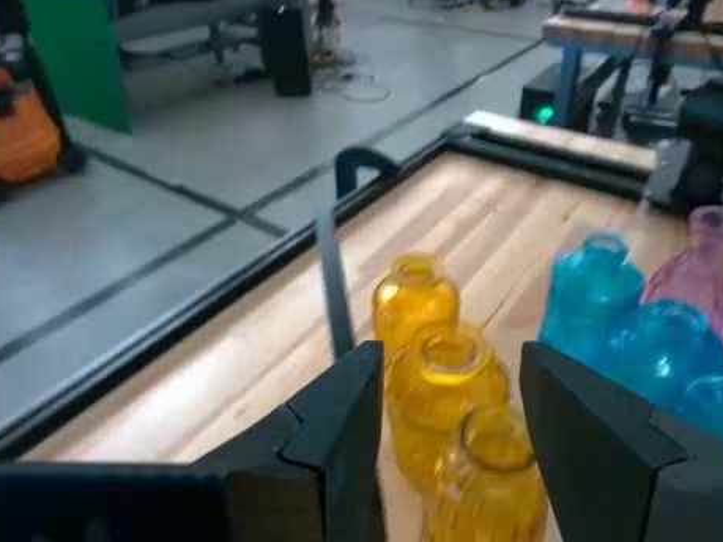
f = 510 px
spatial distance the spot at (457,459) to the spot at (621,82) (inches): 105.2
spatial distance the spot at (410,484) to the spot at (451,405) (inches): 3.0
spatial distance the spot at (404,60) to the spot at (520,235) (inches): 153.6
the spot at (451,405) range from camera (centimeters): 26.8
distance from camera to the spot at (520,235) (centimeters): 61.3
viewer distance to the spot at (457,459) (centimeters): 23.1
